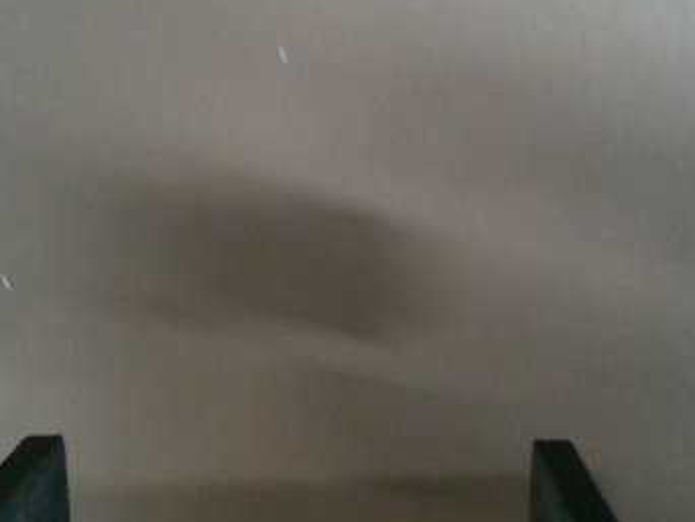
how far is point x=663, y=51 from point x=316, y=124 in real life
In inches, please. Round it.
About 3 inches.
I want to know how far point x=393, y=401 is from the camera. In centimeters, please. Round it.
About 23 centimeters.
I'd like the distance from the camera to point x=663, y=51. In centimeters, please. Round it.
About 19 centimeters.
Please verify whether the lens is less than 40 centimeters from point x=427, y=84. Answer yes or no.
Yes.
